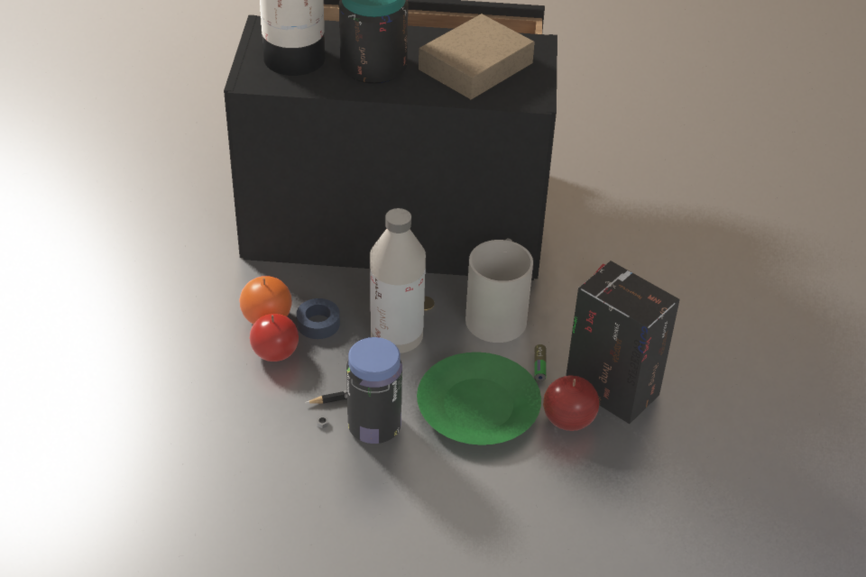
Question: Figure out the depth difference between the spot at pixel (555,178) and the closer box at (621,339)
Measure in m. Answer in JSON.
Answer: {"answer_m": 0.41}

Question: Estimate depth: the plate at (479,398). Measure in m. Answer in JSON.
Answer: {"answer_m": 1.62}

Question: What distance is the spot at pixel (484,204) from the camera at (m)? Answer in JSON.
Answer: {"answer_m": 1.70}

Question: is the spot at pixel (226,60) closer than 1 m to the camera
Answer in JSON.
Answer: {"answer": false}

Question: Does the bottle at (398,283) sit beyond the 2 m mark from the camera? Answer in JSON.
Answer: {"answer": false}

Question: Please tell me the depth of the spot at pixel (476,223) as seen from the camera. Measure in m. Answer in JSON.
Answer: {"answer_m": 1.73}

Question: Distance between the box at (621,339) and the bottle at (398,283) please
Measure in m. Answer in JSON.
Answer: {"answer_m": 0.27}

